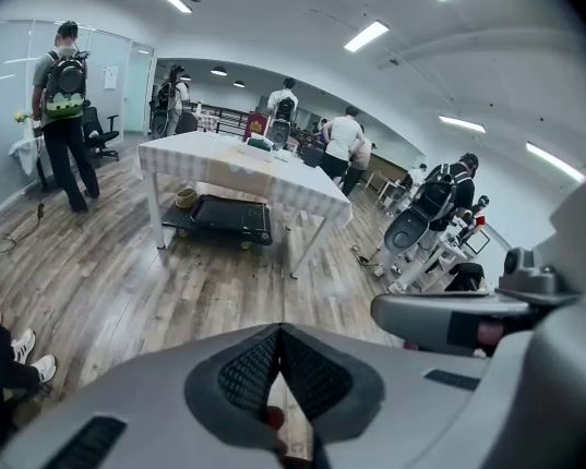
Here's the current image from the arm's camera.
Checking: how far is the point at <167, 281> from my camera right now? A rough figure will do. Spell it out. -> eighty-eight centimetres
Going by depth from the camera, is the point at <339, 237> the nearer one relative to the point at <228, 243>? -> no
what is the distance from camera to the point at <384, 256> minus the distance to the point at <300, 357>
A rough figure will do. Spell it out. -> one hundred sixty-nine centimetres
